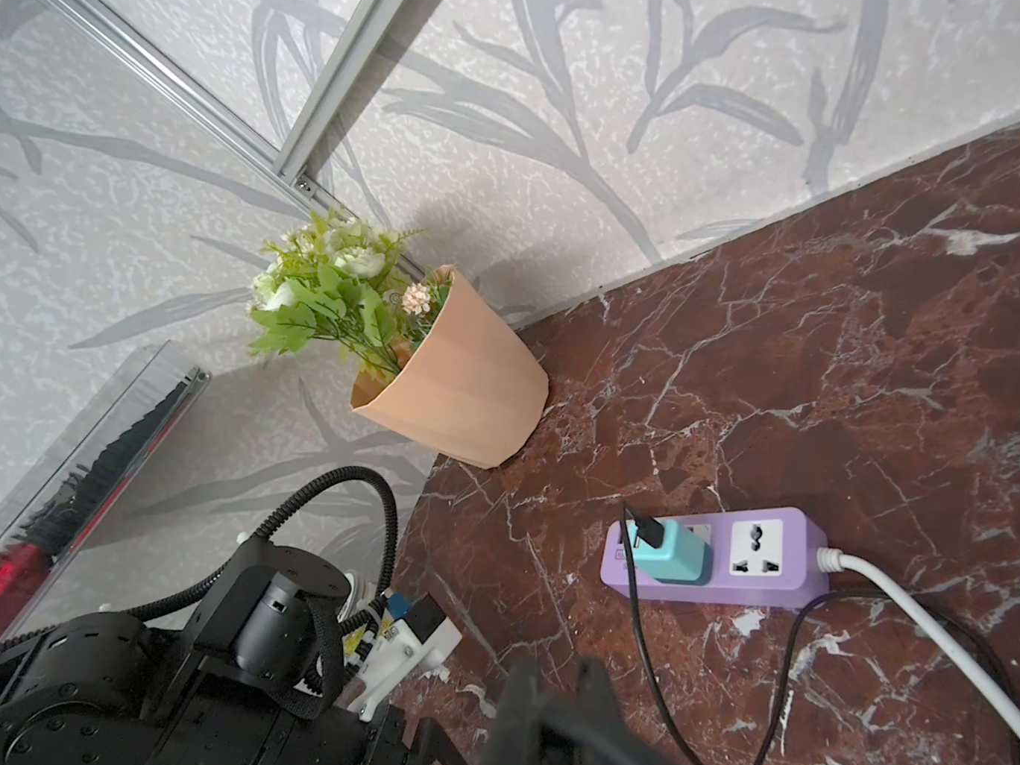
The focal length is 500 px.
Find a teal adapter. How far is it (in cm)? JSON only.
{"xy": [672, 561], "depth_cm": 31.1}
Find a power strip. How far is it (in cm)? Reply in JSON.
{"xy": [761, 570], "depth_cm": 31.2}
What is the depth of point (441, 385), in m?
0.539
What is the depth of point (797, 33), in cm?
41.7
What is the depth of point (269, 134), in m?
0.703
